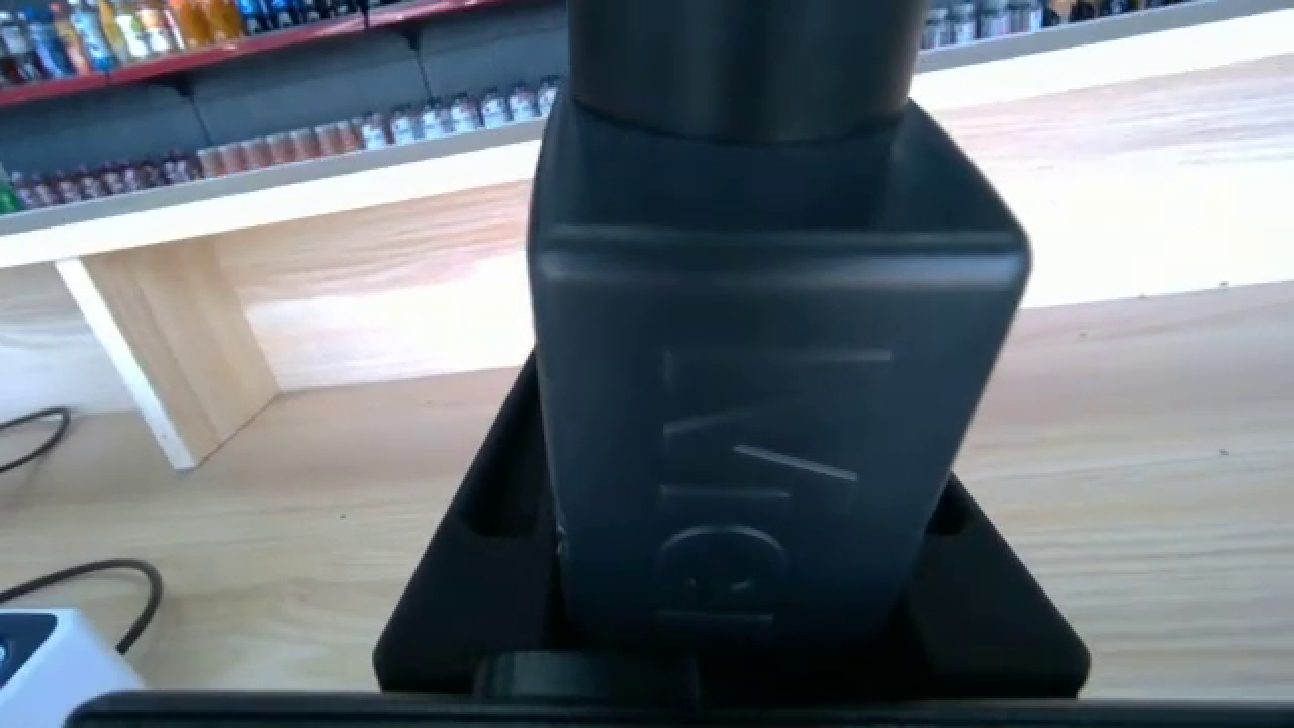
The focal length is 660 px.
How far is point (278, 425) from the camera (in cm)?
49.5
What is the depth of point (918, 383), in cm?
5.4
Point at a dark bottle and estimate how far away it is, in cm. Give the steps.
Position in the image: (779, 245)
Edge pixels: (536, 324), (1009, 324)
Size in the image = 1009 - 536 = 473 px
Real size: about 3.7 cm
Depth = focal length * real size / size in the image = 660 * 3.7 / 473 = 5.2 cm
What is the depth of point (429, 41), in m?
1.884
